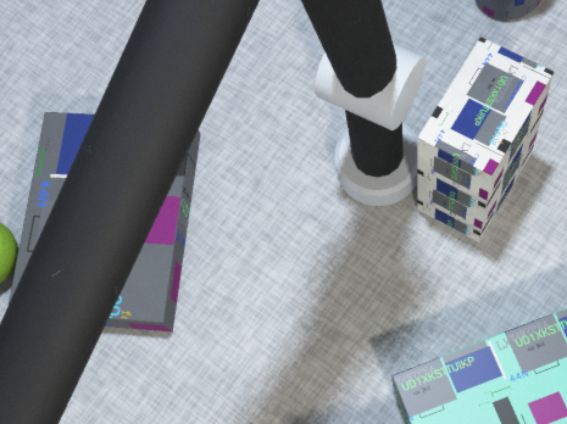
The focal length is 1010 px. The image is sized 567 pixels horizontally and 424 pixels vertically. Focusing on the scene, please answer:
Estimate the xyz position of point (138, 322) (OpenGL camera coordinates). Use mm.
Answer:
(-128, -97, -885)

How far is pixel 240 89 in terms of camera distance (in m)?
0.984

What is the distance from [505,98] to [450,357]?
0.210 m

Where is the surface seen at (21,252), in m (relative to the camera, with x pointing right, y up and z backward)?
(-0.239, -0.037, -0.916)

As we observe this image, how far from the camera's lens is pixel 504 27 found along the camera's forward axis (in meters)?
0.970

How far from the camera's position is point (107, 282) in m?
0.465

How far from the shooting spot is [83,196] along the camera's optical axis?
0.454 m

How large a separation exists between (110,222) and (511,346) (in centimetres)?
44.7

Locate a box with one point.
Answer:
(479, 138)

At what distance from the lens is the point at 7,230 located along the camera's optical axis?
3.037 ft

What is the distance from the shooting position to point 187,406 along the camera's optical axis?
887 millimetres

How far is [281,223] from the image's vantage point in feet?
3.061

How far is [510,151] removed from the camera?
2.545 ft
